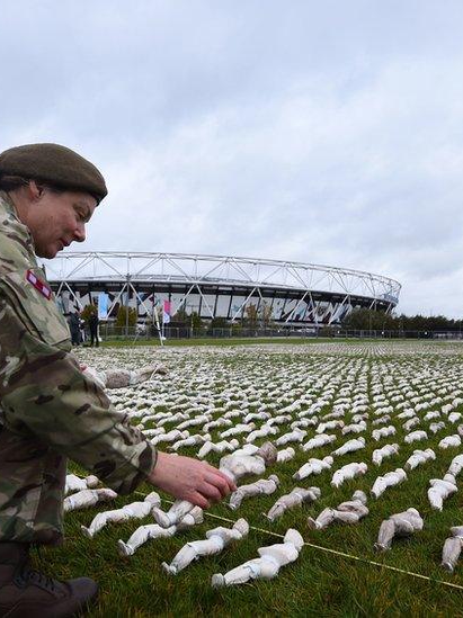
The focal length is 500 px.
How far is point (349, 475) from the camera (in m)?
3.64
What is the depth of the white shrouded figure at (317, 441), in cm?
462.9
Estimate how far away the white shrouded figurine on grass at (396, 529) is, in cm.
264.8
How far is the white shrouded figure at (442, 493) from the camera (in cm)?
319.9
